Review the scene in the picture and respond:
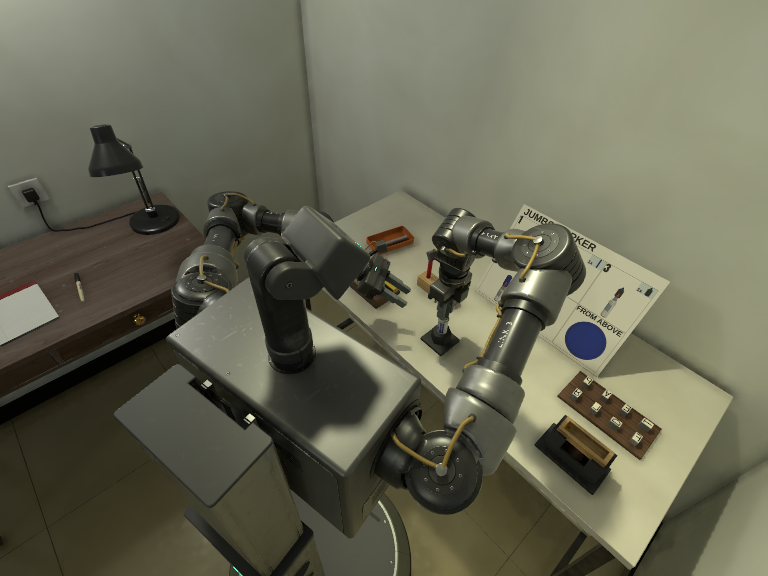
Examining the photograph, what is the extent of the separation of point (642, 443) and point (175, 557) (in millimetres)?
1535

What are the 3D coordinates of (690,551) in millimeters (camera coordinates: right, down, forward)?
(830, 713, 1155)

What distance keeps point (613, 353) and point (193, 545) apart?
1532 mm

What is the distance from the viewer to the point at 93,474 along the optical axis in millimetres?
1676

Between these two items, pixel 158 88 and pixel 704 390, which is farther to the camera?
pixel 158 88

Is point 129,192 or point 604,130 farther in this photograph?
point 129,192

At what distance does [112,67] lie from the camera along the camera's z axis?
1397mm

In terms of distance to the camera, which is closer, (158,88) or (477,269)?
(477,269)

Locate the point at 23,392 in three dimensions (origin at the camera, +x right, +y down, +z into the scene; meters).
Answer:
(-1.527, 0.443, 1.807)

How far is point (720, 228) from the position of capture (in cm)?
97.1

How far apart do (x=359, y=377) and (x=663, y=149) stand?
0.896 m

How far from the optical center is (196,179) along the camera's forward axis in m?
1.807

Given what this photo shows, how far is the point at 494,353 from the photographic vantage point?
635mm

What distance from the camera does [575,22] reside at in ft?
3.266

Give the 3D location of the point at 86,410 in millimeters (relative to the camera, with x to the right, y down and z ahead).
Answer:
(-1299, 535, 1863)

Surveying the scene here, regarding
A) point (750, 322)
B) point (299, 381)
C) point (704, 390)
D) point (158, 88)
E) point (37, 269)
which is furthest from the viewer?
point (158, 88)

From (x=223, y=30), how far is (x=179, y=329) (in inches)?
54.39

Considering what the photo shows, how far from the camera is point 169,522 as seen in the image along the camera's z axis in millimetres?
1567

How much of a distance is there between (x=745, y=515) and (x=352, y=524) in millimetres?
1008

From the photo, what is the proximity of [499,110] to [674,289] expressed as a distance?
2.252 ft

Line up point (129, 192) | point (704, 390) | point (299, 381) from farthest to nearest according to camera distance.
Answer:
point (129, 192)
point (704, 390)
point (299, 381)

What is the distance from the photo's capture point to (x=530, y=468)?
966mm

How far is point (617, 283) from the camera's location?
1095 mm
